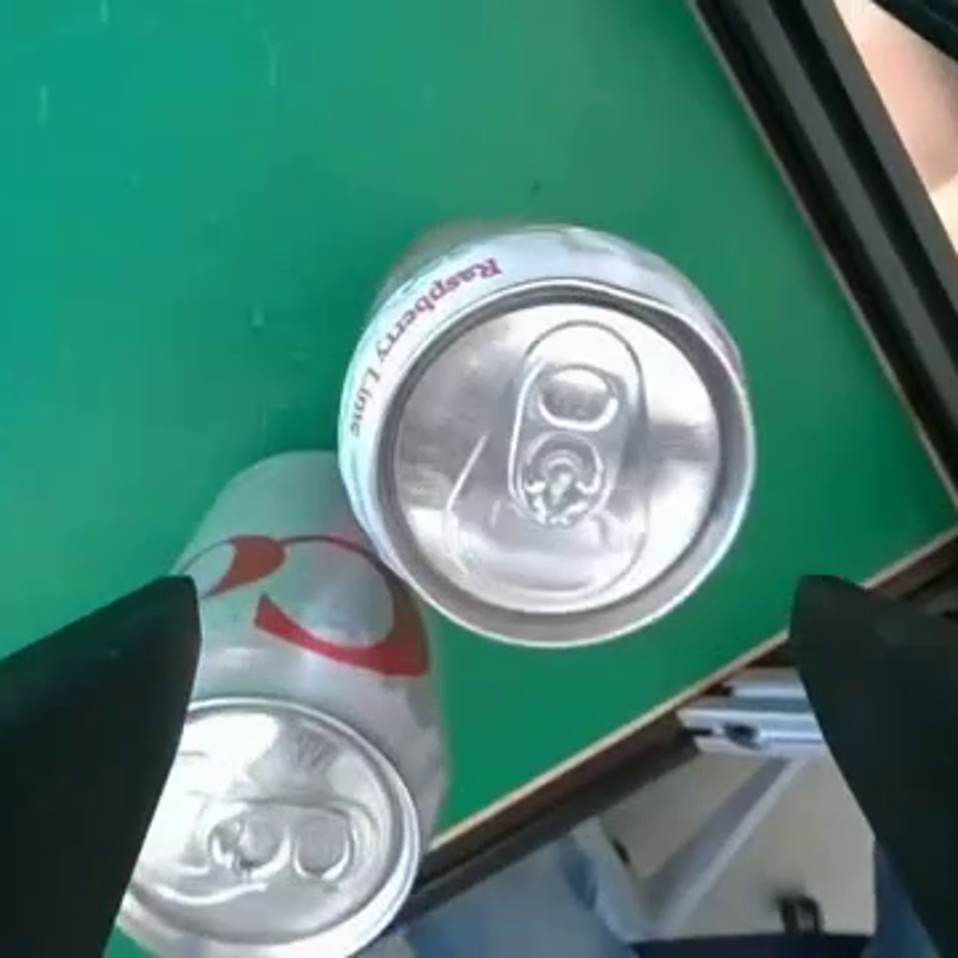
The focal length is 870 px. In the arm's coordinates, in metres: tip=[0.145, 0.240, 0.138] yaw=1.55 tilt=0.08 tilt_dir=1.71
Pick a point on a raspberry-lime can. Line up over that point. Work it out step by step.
Raspberry-lime can: at (560, 467)
Spot straight below the gripper: (489, 537)
Gap right in the picture ≈ 0.011 m
Gap up in the picture ≈ 0.010 m
Picture right, in the arm's axes = (cos(yaw), sin(yaw)) = (cos(1.55), sin(1.55)) = (0.021, 1.000)
Picture up, in the arm's axes = (-sin(yaw), cos(yaw)) = (-1.000, 0.021)
Move = gap right × picture right + gap up × picture up = 0.011 × (0.021, 1.000) + 0.010 × (-1.000, 0.021) = (-0.010, 0.011) m
Target = tip + move = (0.145, 0.240) + (-0.010, 0.011) = (0.135, 0.251) m
Distance to move = √((-0.010)² + 0.011²) = 0.015 m
Already lined up (within 0.02 m)? 0.015 < 0.02, so yes
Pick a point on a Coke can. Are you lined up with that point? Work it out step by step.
Coke can: at (275, 797)
Spot straight below the gripper: (489, 537)
Gap right in the picture ≈ -0.034 m
Gap up in the picture ≈ -0.043 m
Picture right, in the arm's axes = (cos(yaw), sin(yaw)) = (cos(1.55), sin(1.55)) = (0.021, 1.000)
Picture up, in the arm's axes = (-sin(yaw), cos(yaw)) = (-1.000, 0.021)
Move = gap right × picture right + gap up × picture up = -0.034 × (0.021, 1.000) + (-0.043) × (-1.000, 0.021) = (0.042, -0.035) m
Target = tip + move = (0.145, 0.240) + (0.042, -0.035) = (0.187, 0.205) m
Distance to move = √(0.042² + (-0.035)²) = 0.055 m
Lined up (within 0.02 m)? 0.055 ≥ 0.02, so no
